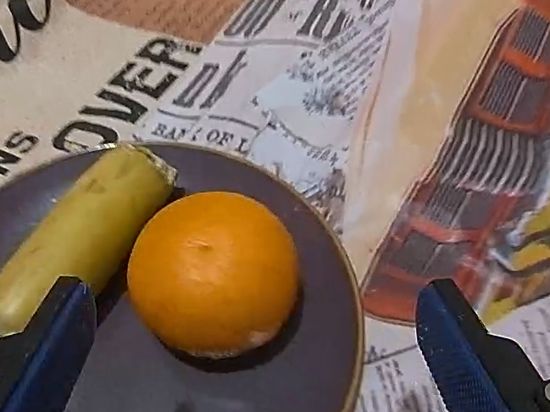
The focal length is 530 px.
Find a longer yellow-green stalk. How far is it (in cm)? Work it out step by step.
Location: (86, 236)
Edge pixels: (42, 219), (111, 277)
Span in the image = sqrt((111 - 42)^2 + (277 - 219)^2) = 90 px
Actual span: about 3.7 cm
Distance = focal length * actual span / span in the image = 530 * 3.7 / 90 = 21.8 cm
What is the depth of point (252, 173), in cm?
24.6
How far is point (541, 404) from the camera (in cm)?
6.7
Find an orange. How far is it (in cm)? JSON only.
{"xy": [213, 274], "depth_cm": 17.8}
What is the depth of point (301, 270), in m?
0.212
